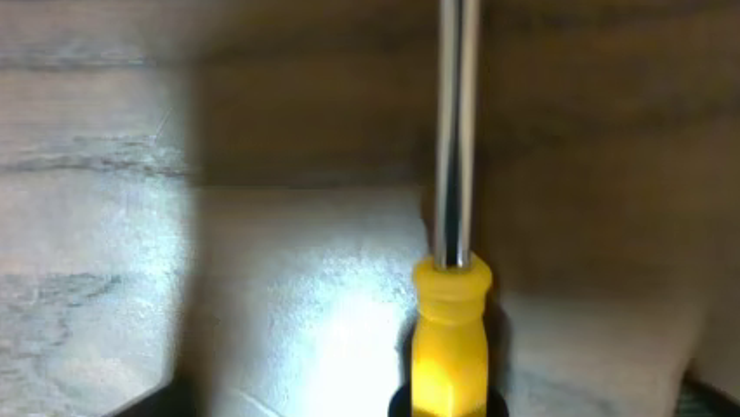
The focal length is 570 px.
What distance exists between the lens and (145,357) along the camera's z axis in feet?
0.317

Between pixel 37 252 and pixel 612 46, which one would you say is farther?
pixel 37 252

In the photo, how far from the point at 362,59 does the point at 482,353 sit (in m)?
0.043

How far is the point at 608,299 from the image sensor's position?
0.084 meters

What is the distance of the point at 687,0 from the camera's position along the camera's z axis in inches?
2.62

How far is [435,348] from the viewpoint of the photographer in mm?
75

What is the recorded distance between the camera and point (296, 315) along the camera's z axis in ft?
0.297

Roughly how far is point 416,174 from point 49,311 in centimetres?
6.3

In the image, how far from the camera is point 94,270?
0.298 ft

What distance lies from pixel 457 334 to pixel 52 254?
63mm

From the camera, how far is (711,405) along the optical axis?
0.081 m

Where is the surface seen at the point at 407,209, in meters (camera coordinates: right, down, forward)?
(0.006, 0.000, 0.081)

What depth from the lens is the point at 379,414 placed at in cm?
9.7

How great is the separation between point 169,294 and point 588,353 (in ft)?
0.221

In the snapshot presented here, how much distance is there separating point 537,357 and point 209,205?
0.056 metres

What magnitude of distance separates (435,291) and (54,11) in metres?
0.060

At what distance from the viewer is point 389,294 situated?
87mm

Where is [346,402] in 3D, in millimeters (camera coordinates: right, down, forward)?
(-4, 33, 96)

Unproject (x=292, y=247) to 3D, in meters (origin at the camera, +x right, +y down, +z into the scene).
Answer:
(-0.011, 0.006, 0.086)

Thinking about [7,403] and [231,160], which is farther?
[7,403]

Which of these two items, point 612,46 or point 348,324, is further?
point 348,324
